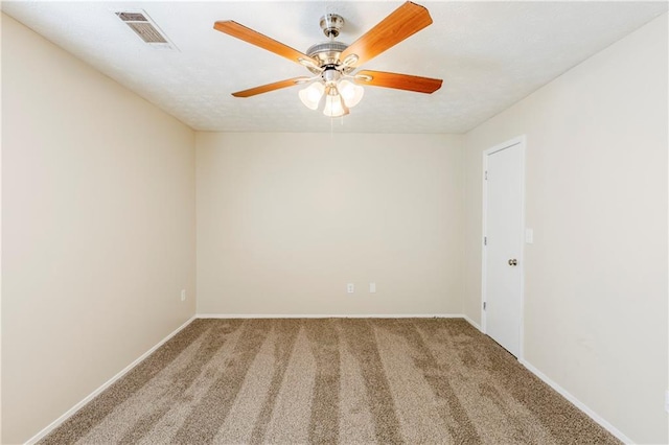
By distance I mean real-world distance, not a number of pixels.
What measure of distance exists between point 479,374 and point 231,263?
3.01 m

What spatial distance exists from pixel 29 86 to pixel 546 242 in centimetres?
368

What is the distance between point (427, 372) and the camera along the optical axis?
2598mm

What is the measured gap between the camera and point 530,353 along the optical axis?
2.65m

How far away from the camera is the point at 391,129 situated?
12.1ft

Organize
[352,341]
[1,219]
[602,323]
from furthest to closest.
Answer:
[352,341], [602,323], [1,219]

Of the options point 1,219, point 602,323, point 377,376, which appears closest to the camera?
point 1,219

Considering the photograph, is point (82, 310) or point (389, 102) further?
point (389, 102)

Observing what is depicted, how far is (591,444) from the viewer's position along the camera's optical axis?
1792mm

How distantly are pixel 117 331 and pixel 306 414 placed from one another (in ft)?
5.59

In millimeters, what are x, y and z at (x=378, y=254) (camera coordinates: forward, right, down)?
(3988, 584, 419)

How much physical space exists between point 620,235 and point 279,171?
10.8ft

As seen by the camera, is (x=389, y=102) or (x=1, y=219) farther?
(x=389, y=102)

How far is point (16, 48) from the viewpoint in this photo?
1.68 meters

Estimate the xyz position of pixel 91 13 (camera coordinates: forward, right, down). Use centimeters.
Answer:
(159, -127, -110)

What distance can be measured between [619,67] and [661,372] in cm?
176

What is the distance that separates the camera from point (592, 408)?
2021 millimetres

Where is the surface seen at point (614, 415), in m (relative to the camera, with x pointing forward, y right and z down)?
(1.88, 1.73, 1.19)

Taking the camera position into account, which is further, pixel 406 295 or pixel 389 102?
pixel 406 295

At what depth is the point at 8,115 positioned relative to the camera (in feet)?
5.40

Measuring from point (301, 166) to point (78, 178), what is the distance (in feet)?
7.60

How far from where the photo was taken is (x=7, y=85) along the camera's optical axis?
1640mm

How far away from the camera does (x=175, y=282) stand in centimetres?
343
